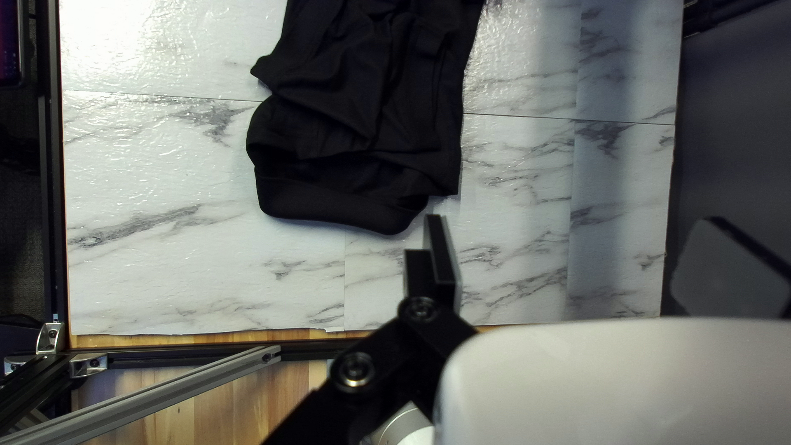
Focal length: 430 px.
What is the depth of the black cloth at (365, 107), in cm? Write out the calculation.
True span ≈ 22.9 cm
Opposite edges: (271, 96), (461, 120)
Span in pixels = √((461 − 271)² + (120 − 96)²) = 192 px
Distance = focal length × true span ÷ span in pixels = 430 × 22.9 ÷ 192 = 51.3 cm
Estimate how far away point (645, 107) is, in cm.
60.5
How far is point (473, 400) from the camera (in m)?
0.066
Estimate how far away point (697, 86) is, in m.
0.608
